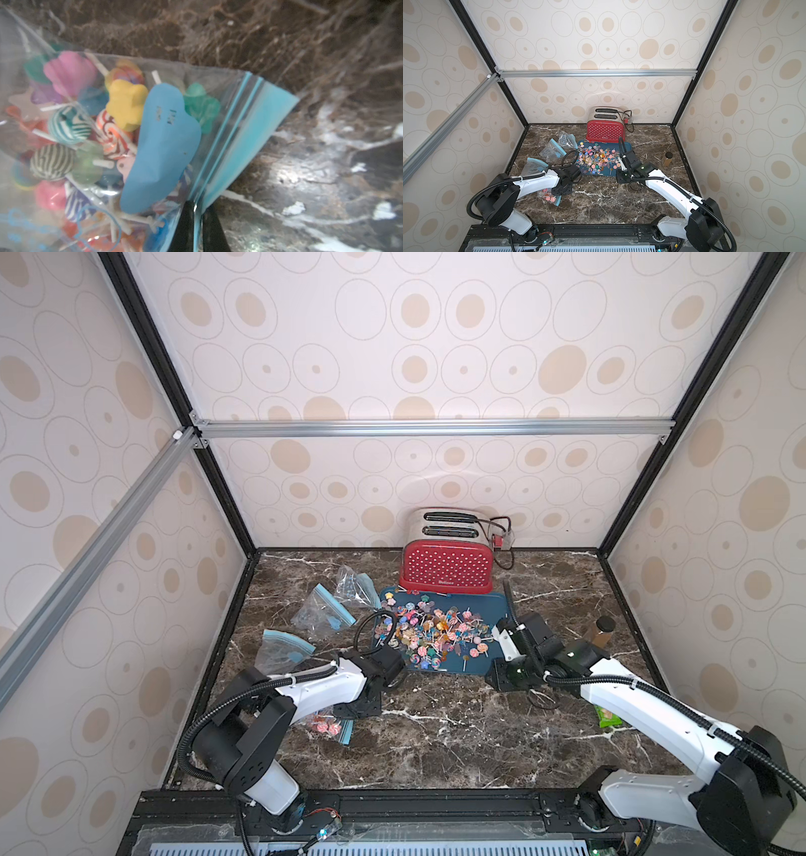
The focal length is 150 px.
Let me know the depth of point [344, 176]. Give it in cm.
7.6 centimetres

Measure point [269, 37] to point [344, 176], straight line. Give it in cm.
7.3 centimetres

Please report the distance between the lens and point [105, 12]. Give it in cm.
7.9 centimetres

what is distance between point [46, 9] and point [304, 112]
Give it in cm.
15.3 centimetres

What's the distance to point [269, 37] from the camera position, in cm?
6.7 centimetres

At what distance from the camera does point [46, 9] appear, in cm?
8.5 centimetres

Find the depth of point [126, 22]. Give it in cm.
7.8 centimetres

